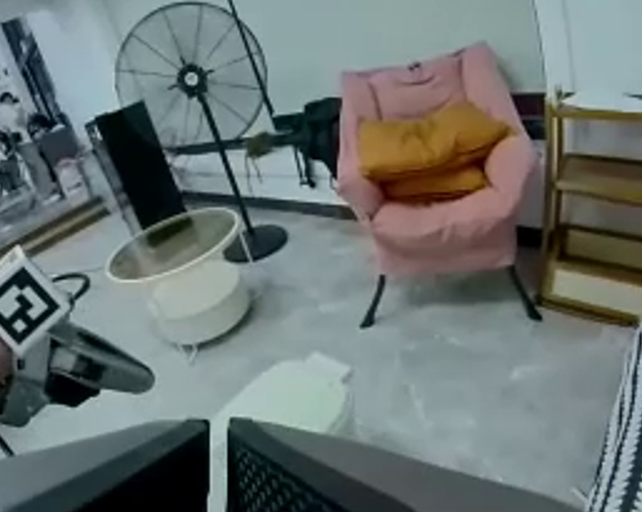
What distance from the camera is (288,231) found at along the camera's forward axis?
2333 mm

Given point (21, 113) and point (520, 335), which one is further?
point (21, 113)

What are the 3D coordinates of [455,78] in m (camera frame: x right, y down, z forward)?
(0.557, -0.688, 1.440)

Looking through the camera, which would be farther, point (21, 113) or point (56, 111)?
point (56, 111)

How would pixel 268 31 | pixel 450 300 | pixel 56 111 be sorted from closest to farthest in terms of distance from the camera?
pixel 450 300 → pixel 268 31 → pixel 56 111

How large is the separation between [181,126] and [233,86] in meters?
0.393

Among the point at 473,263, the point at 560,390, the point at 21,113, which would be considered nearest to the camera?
the point at 560,390

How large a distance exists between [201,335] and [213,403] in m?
0.314

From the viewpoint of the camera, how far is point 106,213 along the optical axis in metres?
3.731

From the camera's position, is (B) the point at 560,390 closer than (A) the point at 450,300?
Yes

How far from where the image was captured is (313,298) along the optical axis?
170.0 cm

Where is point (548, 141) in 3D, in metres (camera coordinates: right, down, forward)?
(0.713, -0.340, 1.115)

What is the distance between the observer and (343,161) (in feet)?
4.396

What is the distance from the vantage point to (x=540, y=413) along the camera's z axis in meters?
1.006

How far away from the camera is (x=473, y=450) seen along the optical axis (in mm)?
962

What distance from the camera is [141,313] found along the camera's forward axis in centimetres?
186.7

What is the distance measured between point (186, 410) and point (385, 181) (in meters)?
1.067

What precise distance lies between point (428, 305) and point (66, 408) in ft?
5.102

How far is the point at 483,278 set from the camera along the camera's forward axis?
1.562 metres

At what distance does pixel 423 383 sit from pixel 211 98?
5.366 feet

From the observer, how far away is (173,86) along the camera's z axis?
1.750 m

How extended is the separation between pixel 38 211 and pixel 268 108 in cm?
326.4

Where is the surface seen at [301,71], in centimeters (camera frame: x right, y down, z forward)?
(-8.5, -108.6, 211.0)
